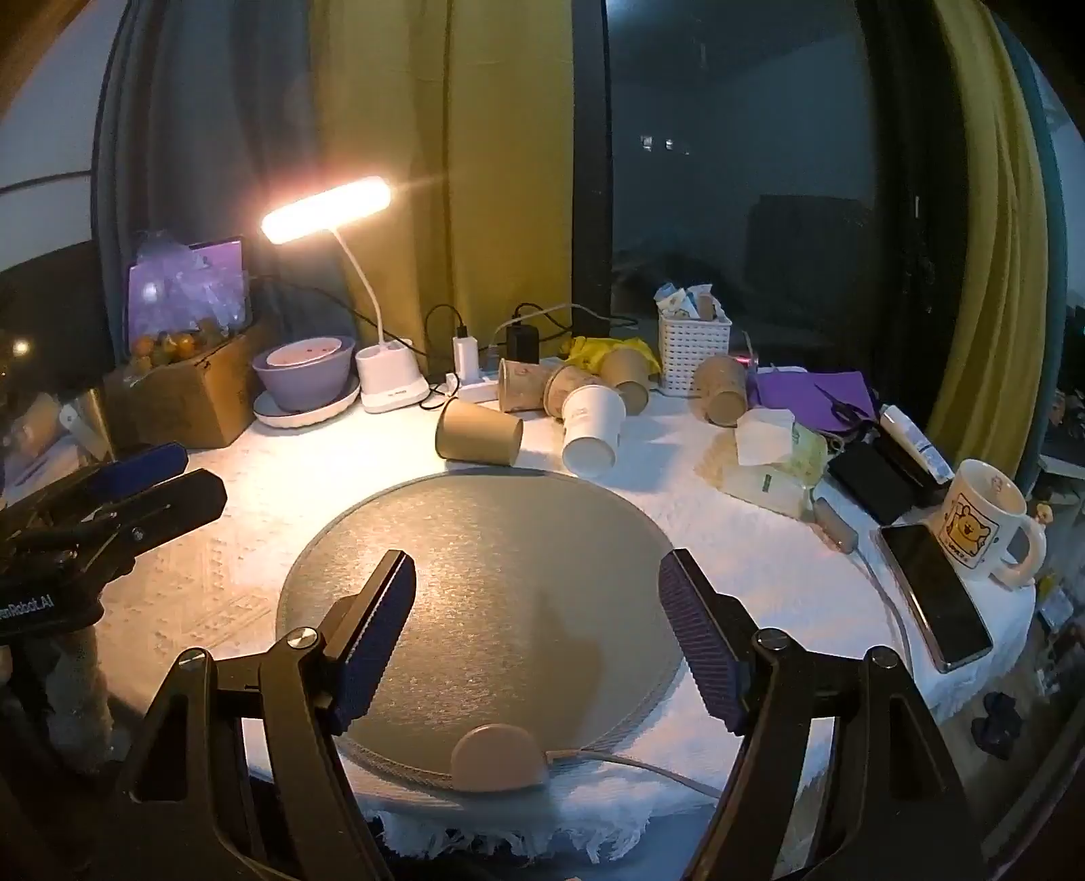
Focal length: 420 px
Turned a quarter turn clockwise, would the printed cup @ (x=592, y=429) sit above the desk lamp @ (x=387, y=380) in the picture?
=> No.
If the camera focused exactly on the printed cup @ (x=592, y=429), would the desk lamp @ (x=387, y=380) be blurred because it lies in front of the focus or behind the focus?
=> Behind the focus.
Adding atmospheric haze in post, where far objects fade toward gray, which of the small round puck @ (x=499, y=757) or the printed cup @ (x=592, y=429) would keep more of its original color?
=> The small round puck.
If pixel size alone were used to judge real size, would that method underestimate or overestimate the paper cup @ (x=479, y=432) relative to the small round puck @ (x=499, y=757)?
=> Underestimate.
